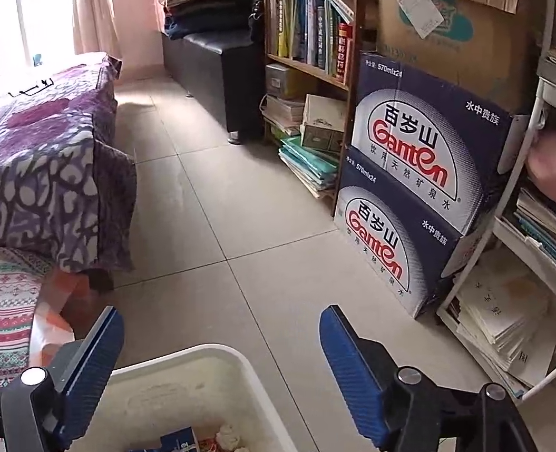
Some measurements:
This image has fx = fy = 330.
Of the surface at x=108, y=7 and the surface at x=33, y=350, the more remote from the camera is the surface at x=108, y=7.
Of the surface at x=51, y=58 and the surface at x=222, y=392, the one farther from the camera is the surface at x=51, y=58.
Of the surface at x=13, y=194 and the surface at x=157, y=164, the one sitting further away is the surface at x=157, y=164.
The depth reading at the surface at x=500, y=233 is 18.3in.
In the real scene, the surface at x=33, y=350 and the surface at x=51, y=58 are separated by 99.5in, point to point.
